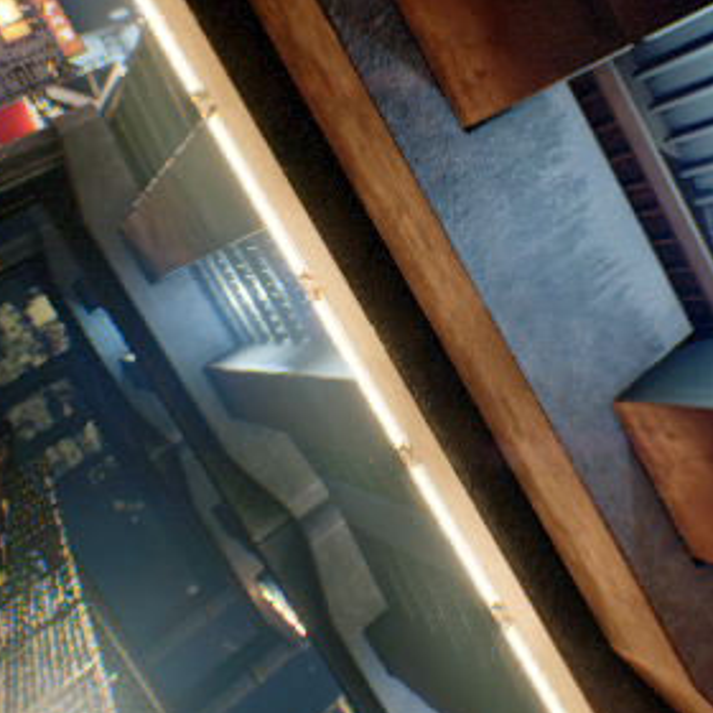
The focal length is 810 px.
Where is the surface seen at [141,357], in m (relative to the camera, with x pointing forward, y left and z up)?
(29.87, 7.37, 0.17)

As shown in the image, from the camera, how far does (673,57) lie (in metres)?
7.19

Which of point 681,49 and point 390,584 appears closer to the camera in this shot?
point 681,49

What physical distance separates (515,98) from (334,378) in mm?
10418

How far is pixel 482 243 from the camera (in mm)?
8079

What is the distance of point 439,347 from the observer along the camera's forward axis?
9.51m

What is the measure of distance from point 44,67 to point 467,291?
36349 millimetres

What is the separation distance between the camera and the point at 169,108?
2161 centimetres

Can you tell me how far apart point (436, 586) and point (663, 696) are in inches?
638

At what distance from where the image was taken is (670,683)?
9.75m

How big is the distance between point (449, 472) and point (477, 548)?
1.33 m

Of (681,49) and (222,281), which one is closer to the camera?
(681,49)

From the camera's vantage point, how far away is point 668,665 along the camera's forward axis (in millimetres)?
9337

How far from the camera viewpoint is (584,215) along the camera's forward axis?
8531 mm

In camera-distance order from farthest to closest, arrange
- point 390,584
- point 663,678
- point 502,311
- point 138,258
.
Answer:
point 390,584 > point 138,258 > point 663,678 > point 502,311

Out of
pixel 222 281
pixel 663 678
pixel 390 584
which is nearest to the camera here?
pixel 663 678

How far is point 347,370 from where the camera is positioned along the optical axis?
16777 millimetres

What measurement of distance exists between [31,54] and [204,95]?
109 ft

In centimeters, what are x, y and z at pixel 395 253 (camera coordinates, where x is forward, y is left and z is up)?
(914, -47, 120)

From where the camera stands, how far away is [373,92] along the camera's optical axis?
762 cm

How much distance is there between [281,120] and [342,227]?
1346 mm

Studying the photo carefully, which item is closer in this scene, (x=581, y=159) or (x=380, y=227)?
(x=581, y=159)

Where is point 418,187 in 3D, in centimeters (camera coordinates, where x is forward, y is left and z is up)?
(783, -62, 168)
